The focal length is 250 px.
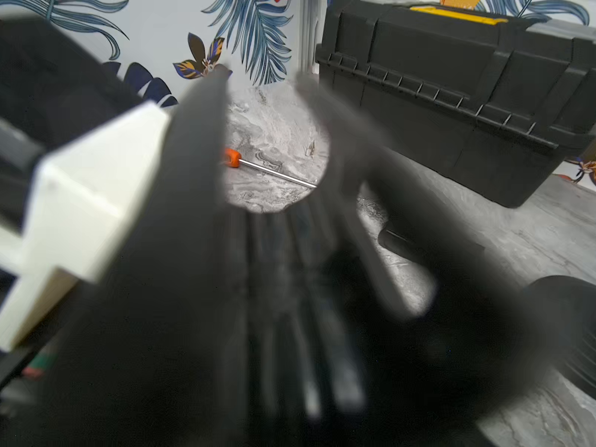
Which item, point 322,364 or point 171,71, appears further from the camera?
point 171,71

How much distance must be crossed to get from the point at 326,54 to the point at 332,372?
0.476m

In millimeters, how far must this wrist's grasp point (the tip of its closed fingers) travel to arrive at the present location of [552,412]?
233

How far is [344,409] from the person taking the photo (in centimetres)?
15.5

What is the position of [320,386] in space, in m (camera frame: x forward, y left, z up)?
(0.072, -0.007, -0.043)

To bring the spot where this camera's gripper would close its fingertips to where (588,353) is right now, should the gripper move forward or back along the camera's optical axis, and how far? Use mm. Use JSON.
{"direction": "forward", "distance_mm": 106}

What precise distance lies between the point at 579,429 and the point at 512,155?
0.878ft

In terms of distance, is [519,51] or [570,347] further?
[519,51]

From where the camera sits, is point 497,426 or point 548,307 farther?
point 548,307

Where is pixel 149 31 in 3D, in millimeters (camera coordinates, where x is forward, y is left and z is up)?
(500, 291, 353)

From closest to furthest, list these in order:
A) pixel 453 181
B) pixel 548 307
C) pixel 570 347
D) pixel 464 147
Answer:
pixel 570 347
pixel 548 307
pixel 464 147
pixel 453 181

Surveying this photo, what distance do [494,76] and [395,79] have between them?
0.435ft

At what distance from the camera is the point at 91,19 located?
0.442 metres

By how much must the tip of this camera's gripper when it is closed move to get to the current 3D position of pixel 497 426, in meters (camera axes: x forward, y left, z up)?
(0.085, -0.143, -0.092)

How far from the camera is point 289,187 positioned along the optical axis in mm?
362

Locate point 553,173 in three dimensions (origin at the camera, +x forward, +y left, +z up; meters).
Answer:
(0.449, -0.486, 0.088)

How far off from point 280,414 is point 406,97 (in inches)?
16.05

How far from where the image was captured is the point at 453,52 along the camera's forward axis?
31.2 cm

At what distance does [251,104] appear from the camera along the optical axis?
0.556 meters

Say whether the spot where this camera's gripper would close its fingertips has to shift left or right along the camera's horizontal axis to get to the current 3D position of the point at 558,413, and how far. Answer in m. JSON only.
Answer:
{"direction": "right", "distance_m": 0.199}

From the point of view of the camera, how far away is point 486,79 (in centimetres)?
29.4

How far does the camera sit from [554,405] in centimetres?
19.2

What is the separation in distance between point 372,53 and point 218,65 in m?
0.399

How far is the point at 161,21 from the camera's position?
1.652 ft

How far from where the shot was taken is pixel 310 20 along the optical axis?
0.707 m

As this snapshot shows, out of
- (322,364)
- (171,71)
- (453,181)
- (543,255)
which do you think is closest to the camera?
(322,364)

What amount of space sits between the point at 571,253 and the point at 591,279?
0.119 ft
